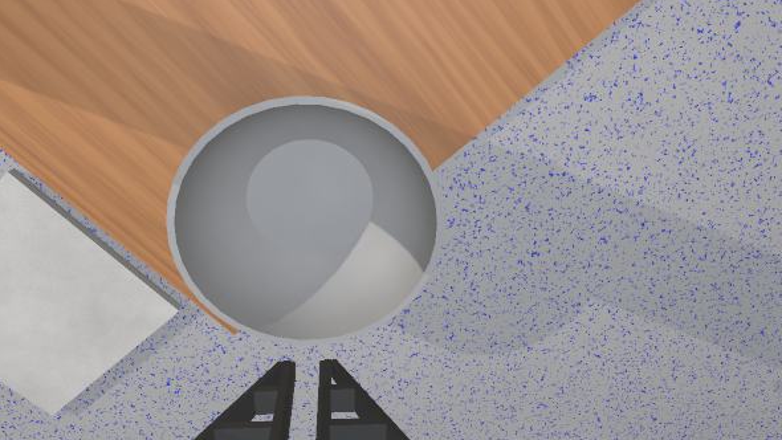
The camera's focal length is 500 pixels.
Operator question: is the tile at [39, 296] on the right of the gripper? (Y/N) N.
Fingertips to the bowl at [305, 220]: how far? 10.1 cm.
up or down in the picture so the gripper points at the spot at [536, 428] Down.
